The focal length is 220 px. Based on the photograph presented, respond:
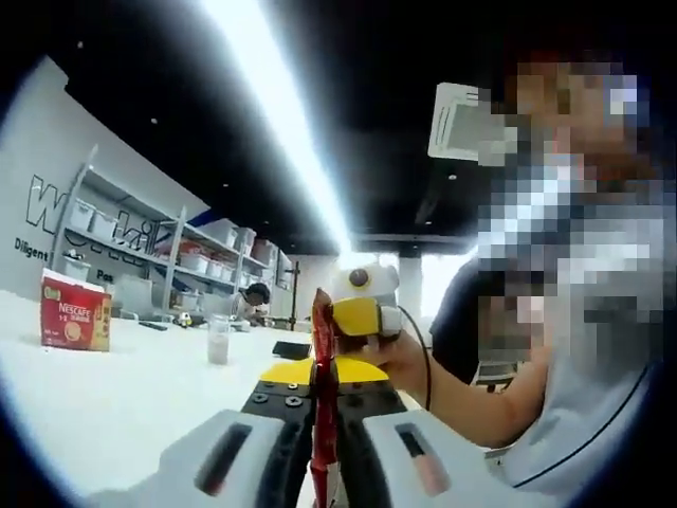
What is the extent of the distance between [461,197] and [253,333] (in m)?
3.287

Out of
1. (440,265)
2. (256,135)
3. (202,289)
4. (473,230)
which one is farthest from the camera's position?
(440,265)

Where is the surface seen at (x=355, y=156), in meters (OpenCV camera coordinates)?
(0.308, -1.189, 2.448)

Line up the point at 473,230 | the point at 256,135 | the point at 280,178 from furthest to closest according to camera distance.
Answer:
the point at 473,230 → the point at 280,178 → the point at 256,135

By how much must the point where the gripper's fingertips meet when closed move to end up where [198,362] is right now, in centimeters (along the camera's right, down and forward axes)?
(-42.4, 29.3, 44.6)

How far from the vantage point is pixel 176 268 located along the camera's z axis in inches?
89.41

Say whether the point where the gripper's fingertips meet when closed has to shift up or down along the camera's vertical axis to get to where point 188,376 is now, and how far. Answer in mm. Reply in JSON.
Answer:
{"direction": "down", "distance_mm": 264}

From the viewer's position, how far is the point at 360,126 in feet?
6.504

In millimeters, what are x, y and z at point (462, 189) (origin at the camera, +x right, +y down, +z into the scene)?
(1930, -964, 2719)

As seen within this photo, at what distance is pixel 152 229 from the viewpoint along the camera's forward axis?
2.339 m

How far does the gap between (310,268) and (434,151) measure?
13.894ft

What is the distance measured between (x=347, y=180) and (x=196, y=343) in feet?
8.973

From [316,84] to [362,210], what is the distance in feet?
8.218

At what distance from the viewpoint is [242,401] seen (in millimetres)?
380

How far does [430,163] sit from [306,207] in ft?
7.390

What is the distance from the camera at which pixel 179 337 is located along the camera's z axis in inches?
33.06

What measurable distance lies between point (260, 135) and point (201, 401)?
2.489 meters

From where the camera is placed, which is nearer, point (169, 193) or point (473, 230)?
point (169, 193)

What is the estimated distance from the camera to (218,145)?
7.251 feet

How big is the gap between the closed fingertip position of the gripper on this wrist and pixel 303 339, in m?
1.546

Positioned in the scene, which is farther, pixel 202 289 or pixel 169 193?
pixel 202 289

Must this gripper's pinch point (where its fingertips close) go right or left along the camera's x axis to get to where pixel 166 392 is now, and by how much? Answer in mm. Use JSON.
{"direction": "left", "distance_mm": 338}

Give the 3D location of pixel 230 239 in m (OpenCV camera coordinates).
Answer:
(-1.666, -0.277, 3.453)

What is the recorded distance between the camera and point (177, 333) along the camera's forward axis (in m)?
0.892

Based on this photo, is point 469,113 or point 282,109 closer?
point 469,113

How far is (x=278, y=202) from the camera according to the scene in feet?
12.138

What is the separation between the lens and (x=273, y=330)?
1.821 meters
